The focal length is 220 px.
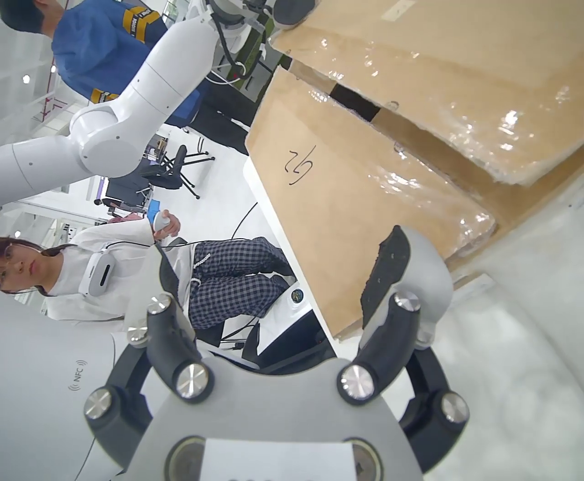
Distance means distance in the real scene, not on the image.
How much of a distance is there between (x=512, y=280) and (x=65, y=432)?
1.638 feet

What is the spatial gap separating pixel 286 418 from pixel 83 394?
1.133 ft

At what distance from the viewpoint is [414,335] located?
65 millimetres

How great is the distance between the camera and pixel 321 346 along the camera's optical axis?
2.334 ft

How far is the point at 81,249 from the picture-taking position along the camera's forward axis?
753 millimetres

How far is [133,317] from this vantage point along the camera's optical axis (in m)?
0.082

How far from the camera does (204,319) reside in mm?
832

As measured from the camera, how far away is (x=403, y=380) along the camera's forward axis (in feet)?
0.810

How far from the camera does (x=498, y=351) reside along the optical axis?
18.4 centimetres

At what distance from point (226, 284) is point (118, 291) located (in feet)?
1.218

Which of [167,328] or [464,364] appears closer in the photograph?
[167,328]

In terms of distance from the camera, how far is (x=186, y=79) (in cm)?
35.7

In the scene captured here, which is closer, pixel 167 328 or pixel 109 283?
pixel 167 328

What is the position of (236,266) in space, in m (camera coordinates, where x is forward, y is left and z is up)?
(0.879, 0.197, -0.143)

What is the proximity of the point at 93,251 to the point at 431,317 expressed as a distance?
1007 millimetres

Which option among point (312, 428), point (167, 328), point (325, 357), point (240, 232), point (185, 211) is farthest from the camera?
point (185, 211)

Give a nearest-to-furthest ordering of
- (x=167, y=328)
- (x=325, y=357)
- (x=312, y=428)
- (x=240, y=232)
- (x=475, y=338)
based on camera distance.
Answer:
(x=312, y=428) → (x=167, y=328) → (x=475, y=338) → (x=325, y=357) → (x=240, y=232)

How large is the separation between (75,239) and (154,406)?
31.76 inches

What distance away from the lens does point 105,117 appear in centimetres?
36.7

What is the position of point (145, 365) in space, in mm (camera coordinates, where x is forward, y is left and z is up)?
(78, 52, -50)

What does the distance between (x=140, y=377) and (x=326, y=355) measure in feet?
2.390

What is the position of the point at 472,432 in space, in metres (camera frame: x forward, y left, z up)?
(0.182, -0.183, -0.196)

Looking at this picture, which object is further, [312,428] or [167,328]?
[167,328]
